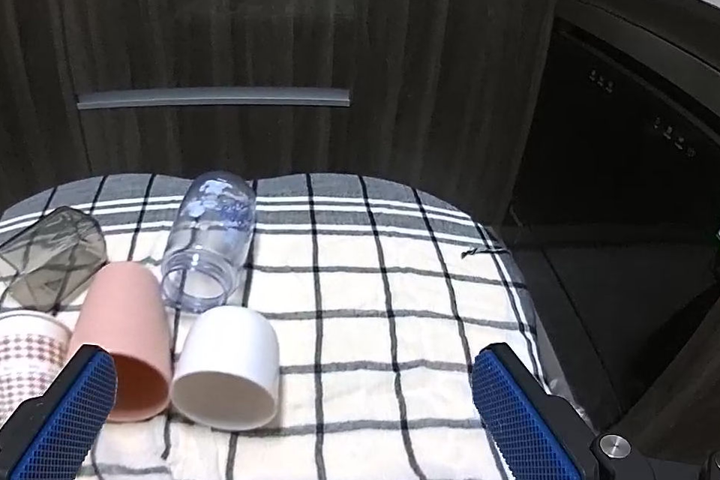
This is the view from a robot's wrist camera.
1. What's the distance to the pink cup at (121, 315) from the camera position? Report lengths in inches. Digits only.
11
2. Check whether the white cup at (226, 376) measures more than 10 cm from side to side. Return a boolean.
false
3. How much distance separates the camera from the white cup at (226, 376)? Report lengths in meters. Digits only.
0.26
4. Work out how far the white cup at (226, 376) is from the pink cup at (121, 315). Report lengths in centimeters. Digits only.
8
